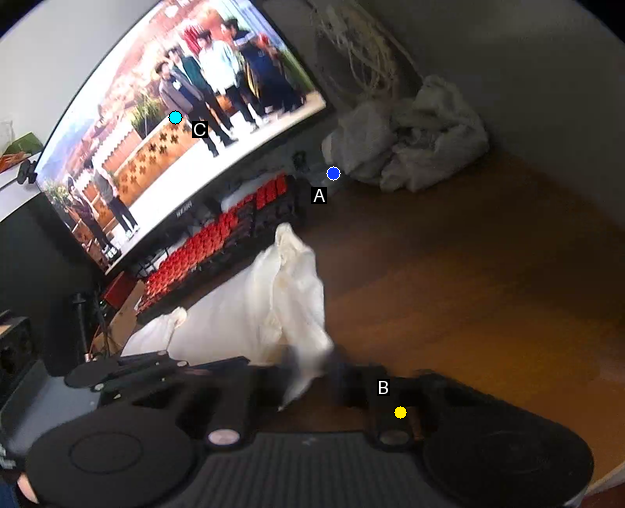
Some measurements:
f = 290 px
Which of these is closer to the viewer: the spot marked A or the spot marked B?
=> spot marked B
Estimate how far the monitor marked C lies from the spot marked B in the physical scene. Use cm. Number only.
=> 47.4
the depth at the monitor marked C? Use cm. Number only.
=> 36.1
